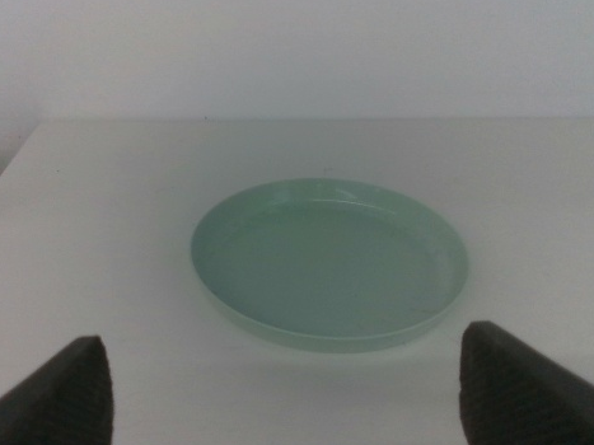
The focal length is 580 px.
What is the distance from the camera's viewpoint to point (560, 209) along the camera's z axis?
485 mm

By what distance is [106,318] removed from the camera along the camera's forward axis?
0.350m

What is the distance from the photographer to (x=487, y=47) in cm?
61.7

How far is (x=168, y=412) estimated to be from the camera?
0.954 feet

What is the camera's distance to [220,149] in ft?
1.875

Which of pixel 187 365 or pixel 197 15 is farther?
pixel 197 15

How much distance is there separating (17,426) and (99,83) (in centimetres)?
57.3

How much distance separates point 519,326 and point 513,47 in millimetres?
370

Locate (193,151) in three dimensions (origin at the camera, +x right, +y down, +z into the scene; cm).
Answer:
(-10.1, -7.0, 56.4)

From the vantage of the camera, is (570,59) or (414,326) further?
(570,59)

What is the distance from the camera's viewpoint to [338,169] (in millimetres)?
540

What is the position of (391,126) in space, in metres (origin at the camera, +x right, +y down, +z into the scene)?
(0.103, -0.105, 0.637)

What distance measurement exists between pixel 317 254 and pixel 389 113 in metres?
0.286

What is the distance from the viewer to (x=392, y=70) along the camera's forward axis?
0.620 m

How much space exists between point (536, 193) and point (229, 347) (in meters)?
0.317

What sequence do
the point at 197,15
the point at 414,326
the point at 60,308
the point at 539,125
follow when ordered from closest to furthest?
the point at 414,326 → the point at 60,308 → the point at 197,15 → the point at 539,125

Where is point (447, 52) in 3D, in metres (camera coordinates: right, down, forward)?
(0.157, -0.178, 0.615)

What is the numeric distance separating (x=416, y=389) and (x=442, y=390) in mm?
13

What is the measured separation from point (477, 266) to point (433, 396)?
13.2 centimetres

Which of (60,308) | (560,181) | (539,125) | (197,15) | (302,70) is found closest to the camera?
(60,308)

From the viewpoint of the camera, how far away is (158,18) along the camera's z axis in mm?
571

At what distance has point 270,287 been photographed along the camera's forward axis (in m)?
0.380

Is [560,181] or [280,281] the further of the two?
[560,181]
